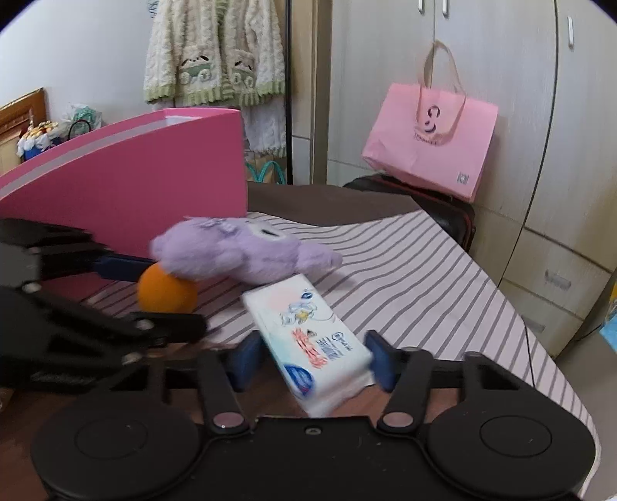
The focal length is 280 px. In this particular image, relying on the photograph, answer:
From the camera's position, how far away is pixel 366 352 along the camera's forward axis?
13.3cm

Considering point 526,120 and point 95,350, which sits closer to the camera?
point 95,350

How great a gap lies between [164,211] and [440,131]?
2.121 feet

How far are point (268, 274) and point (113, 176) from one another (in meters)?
0.141

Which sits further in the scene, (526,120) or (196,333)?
(526,120)

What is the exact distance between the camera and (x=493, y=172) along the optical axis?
643 millimetres

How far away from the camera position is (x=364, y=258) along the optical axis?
0.251 m

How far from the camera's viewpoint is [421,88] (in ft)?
2.006

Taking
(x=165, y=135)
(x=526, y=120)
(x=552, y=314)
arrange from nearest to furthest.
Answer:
(x=165, y=135)
(x=526, y=120)
(x=552, y=314)

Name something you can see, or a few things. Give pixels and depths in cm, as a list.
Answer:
- tissue pack (312, 338): 13.3 cm

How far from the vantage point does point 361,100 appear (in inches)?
31.14

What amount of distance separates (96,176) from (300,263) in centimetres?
16.4

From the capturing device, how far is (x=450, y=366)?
0.085 m

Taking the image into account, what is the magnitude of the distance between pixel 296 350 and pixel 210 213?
0.584 ft

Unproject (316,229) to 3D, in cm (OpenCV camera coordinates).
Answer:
(0.5, -4.5, 29.8)

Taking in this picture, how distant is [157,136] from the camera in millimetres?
181

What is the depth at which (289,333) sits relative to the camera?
0.135 m

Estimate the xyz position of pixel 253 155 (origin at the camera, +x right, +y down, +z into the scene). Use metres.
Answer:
(-0.250, -0.504, 1.154)
